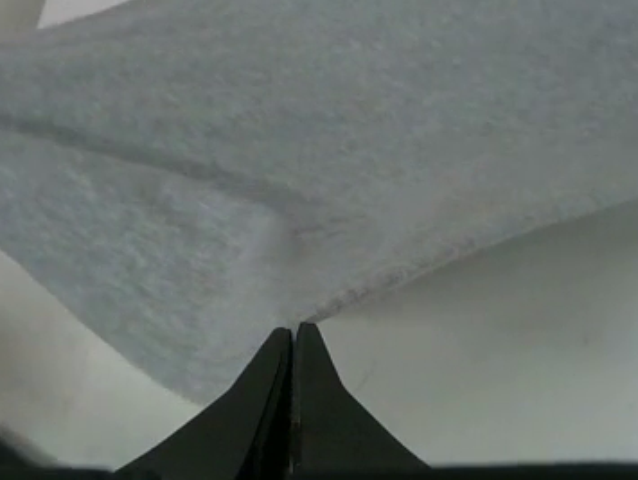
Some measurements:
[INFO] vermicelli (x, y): Not in this picture.
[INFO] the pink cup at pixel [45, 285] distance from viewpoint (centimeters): No pink cup visible.
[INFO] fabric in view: Yep.
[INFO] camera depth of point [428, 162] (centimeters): 36.3
